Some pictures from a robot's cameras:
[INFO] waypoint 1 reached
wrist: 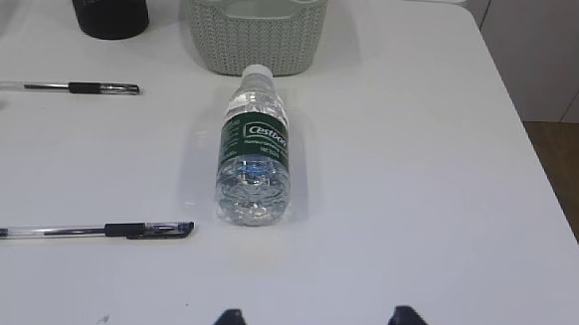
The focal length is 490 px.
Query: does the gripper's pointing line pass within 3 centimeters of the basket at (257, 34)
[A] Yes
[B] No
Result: [B] No
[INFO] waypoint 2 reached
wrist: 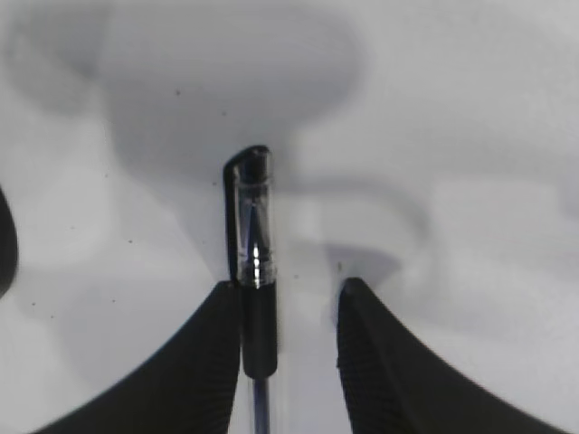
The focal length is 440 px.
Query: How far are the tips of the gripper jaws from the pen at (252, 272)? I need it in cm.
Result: 1.6 centimeters
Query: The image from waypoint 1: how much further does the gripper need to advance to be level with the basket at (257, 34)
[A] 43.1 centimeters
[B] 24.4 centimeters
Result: [A] 43.1 centimeters
